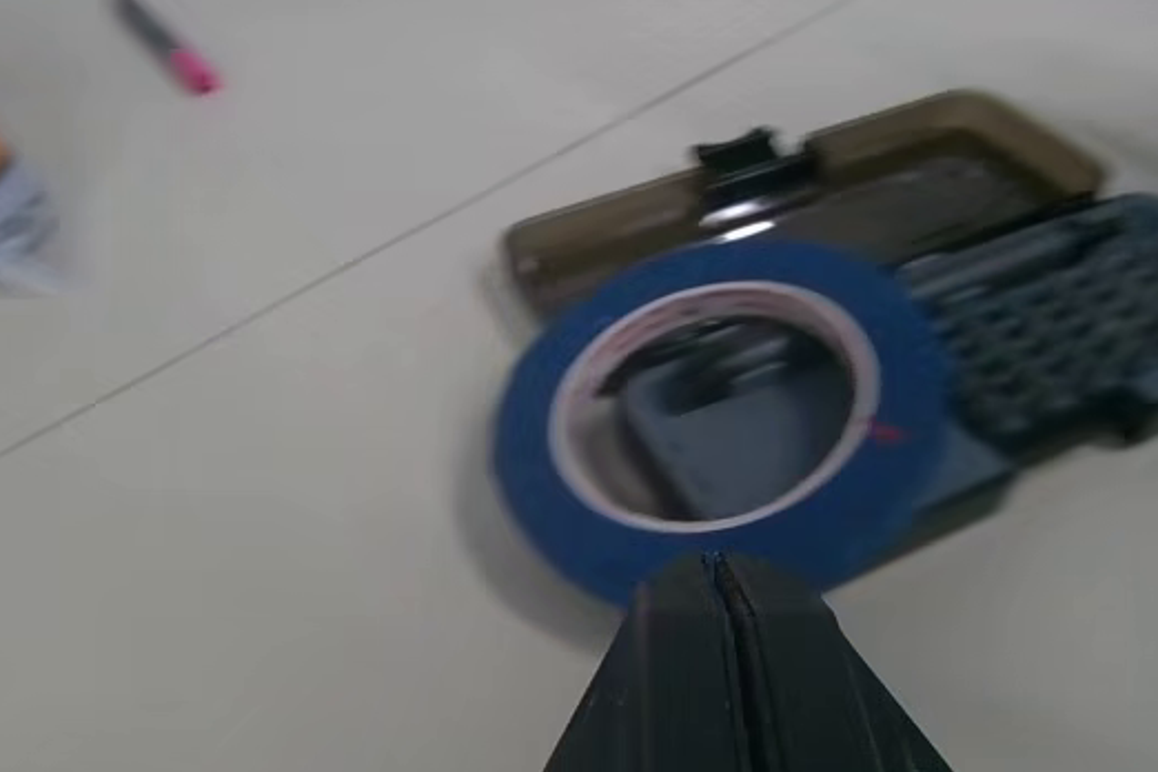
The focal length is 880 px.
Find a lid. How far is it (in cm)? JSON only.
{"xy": [906, 183], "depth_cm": 32.4}
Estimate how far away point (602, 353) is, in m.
0.24
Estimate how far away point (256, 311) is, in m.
0.31
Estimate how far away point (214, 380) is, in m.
0.29
